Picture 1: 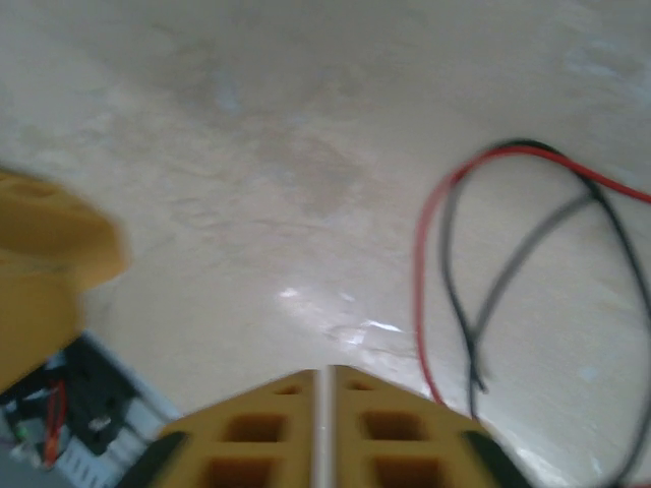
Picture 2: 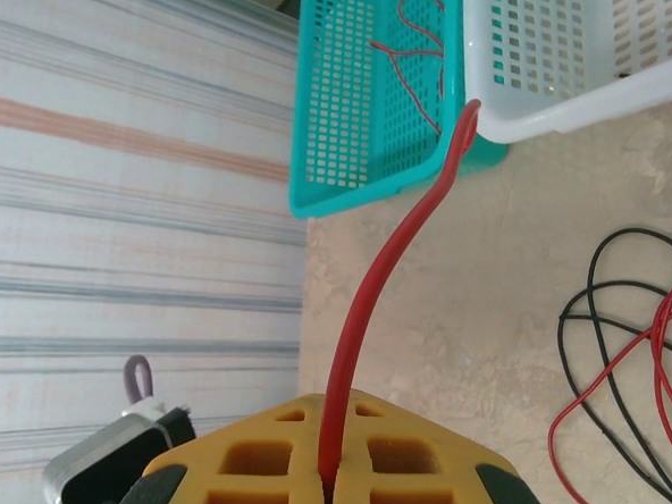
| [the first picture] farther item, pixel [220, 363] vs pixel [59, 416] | Pixel [59, 416] |
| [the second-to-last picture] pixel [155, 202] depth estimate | 11 inches |
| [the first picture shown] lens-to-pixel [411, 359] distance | 9 inches |
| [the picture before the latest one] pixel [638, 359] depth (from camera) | 7 inches |
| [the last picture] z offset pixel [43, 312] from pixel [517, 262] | 8 inches |
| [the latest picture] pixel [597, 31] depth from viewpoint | 13 inches |
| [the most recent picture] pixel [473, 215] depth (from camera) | 17 inches |
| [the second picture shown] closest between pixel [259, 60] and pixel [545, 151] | Pixel [545, 151] |
